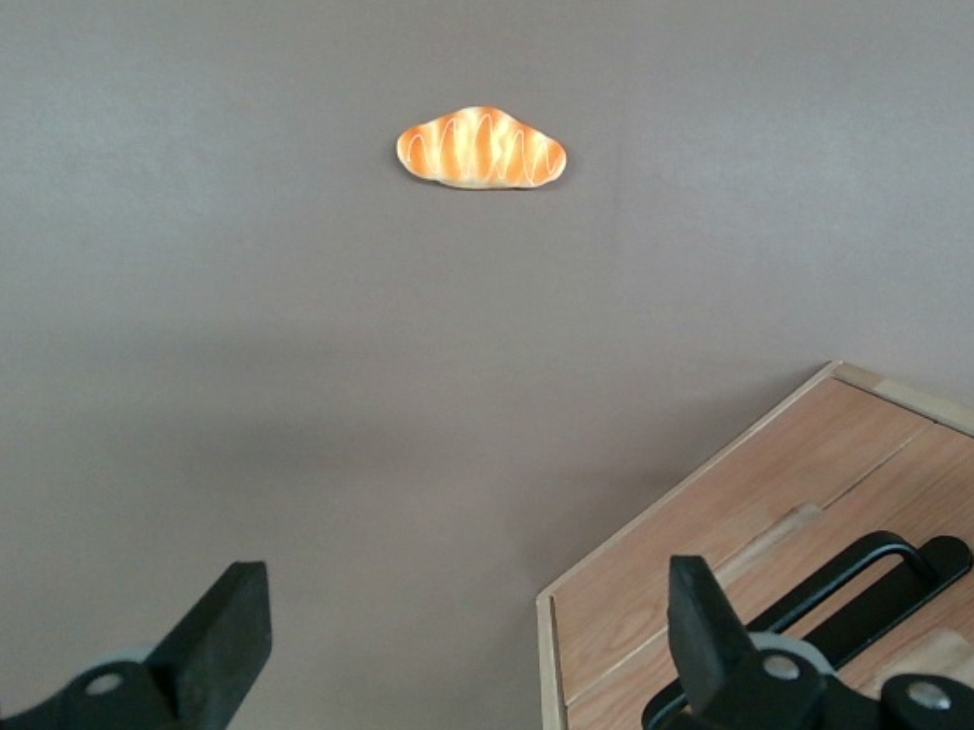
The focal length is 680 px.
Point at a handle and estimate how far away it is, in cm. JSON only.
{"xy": [861, 582], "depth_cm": 36.2}
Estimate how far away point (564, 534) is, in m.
0.596
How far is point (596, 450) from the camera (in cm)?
58.8
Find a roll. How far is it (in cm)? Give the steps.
Pixel: (480, 149)
Edge pixels: (396, 148), (564, 148)
Size in pixels = 564 − 396 = 168 px
Physical size ≈ 13.3 cm
Distance from the camera = focal length × physical size ÷ size in pixels = 680 × 13.3 ÷ 168 = 53.8 cm
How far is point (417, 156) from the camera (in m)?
0.532
